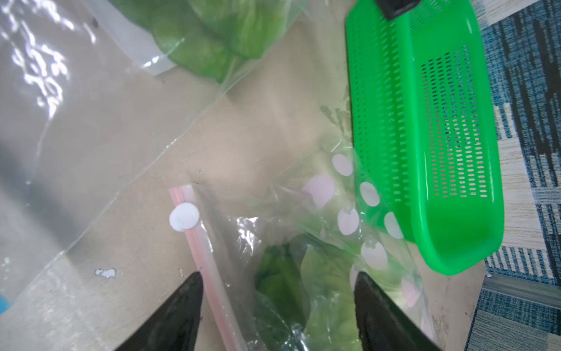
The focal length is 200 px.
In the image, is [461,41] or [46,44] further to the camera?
[461,41]

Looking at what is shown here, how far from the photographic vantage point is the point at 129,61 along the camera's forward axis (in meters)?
0.157

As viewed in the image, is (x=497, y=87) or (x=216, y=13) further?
(x=497, y=87)

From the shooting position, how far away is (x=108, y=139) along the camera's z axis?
146mm

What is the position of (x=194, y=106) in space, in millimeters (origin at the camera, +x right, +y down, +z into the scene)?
(-77, -57, 181)

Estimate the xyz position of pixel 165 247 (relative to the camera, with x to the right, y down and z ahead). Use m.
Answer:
(-0.090, 0.053, 0.161)

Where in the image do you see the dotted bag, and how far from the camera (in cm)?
[347, 218], 18.8 cm

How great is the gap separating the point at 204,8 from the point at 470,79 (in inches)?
17.49

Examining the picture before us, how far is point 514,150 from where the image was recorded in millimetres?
427

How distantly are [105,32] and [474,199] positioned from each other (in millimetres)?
508

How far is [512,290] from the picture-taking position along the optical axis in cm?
51.5

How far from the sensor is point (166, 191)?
164mm

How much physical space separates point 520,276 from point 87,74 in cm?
87.8

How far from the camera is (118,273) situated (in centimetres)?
14.4

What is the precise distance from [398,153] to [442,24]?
32.0 centimetres

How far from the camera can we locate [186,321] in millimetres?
79

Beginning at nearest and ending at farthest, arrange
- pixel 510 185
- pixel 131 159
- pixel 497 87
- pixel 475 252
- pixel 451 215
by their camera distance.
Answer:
pixel 131 159 < pixel 475 252 < pixel 451 215 < pixel 497 87 < pixel 510 185

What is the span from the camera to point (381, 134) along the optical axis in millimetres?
233
